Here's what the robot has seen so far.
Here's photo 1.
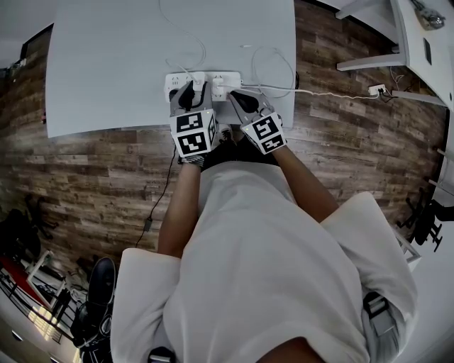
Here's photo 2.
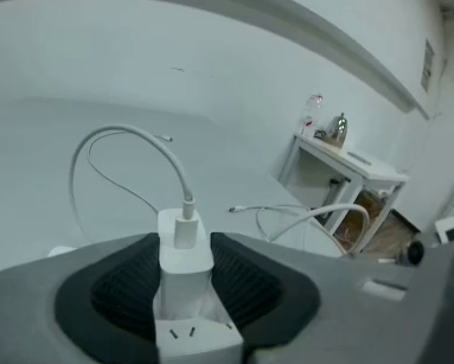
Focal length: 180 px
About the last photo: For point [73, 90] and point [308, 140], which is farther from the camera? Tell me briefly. Point [308, 140] is the more distant one.
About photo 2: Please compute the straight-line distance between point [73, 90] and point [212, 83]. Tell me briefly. Best guess: 31.7 in.
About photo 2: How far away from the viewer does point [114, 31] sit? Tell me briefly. Maybe 22.9 in.
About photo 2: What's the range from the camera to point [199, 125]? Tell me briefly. Around 29.7 in.
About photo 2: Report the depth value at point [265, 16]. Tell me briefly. 30.7 in from the camera.
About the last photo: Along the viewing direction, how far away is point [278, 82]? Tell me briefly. 40.1 in or so.
